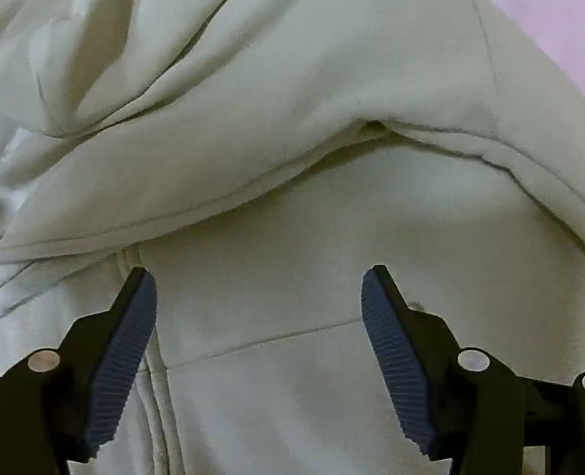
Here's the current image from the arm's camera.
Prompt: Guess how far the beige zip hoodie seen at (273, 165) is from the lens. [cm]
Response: 19

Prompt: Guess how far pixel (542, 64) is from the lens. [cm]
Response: 17

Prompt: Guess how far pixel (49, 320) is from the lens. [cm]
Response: 28

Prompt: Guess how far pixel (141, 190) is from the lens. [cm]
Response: 22

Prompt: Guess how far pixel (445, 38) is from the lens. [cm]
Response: 17

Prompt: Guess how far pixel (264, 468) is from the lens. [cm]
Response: 20

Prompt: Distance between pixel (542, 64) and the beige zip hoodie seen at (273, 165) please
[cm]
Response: 13

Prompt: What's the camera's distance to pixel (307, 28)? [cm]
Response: 19

